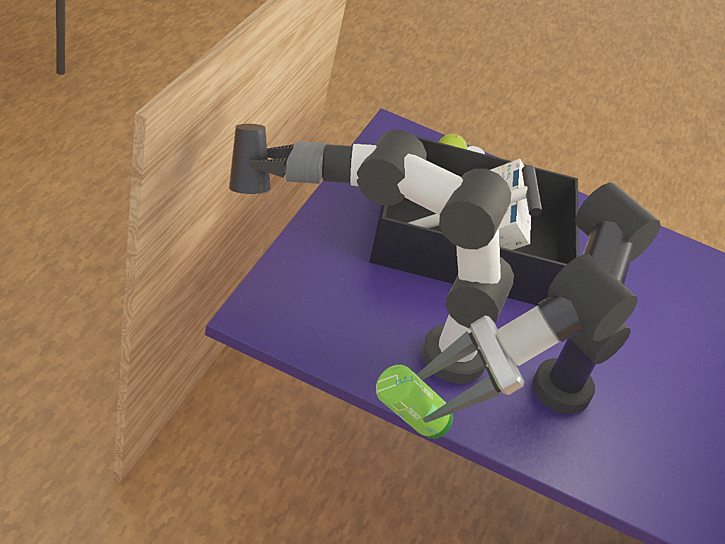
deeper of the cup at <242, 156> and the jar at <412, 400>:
the cup
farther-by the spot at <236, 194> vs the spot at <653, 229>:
67 cm
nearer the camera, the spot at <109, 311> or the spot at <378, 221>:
the spot at <378, 221>
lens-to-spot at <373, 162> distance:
174 cm
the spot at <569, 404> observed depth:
185 cm
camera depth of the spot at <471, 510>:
242 cm
